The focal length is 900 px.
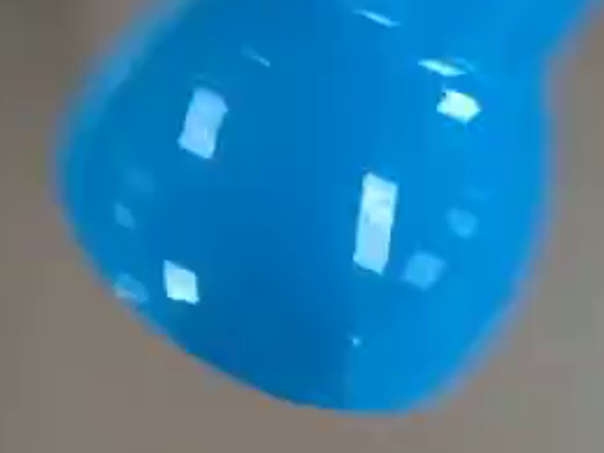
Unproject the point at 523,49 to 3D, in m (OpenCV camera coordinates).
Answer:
(0.040, -0.032, 0.169)

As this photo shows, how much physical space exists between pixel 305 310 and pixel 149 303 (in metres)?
0.029

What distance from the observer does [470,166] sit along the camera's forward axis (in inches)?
6.67

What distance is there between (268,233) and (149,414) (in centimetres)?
34.5

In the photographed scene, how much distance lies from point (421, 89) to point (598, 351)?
356 mm

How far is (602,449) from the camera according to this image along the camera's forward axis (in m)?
0.483

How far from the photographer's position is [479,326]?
0.630 feet

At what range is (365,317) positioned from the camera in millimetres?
167

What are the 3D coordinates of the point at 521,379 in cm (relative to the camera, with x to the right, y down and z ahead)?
(11.6, 8.2, 48.2)

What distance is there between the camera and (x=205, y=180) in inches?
6.60

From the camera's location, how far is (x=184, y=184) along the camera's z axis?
0.168m

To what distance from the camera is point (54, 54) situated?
1.575 ft

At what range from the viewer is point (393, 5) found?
0.533ft

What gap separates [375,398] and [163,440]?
0.333 metres

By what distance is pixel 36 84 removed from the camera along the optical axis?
18.92 inches

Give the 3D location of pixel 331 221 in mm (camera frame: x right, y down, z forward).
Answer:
(5, -1, 164)

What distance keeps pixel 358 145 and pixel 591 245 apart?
1.138 feet
